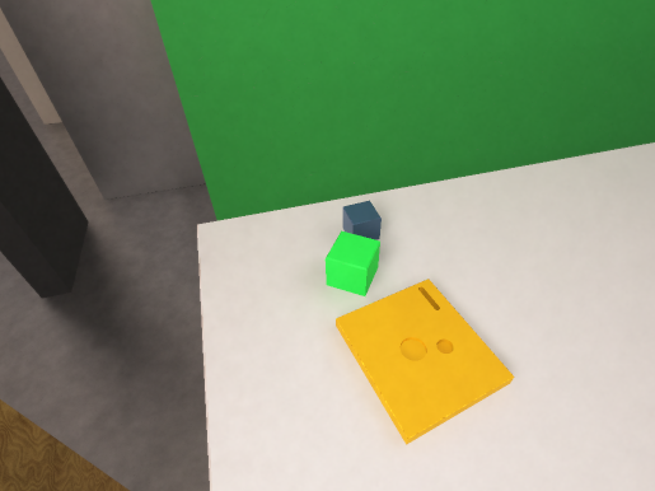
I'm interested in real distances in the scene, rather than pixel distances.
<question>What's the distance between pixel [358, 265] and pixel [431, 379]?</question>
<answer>113 mm</answer>
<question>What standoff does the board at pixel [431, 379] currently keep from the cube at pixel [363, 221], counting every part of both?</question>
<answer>78 mm</answer>
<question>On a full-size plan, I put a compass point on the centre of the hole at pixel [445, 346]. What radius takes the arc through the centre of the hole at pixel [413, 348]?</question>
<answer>27 mm</answer>
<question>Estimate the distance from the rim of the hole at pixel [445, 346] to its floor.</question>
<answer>5 mm</answer>
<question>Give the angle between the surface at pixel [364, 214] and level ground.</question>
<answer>1 deg</answer>
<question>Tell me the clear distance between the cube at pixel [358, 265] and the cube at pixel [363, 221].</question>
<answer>20 mm</answer>
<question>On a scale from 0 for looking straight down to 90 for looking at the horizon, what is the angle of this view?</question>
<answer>45 deg</answer>
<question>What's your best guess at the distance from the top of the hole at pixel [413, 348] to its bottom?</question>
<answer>4 mm</answer>
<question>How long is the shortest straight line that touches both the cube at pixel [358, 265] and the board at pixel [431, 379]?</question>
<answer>15 mm</answer>
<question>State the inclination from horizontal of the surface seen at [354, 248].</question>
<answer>0 deg</answer>
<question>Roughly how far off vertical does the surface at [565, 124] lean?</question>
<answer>0 deg</answer>
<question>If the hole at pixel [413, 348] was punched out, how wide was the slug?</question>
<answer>22 mm</answer>
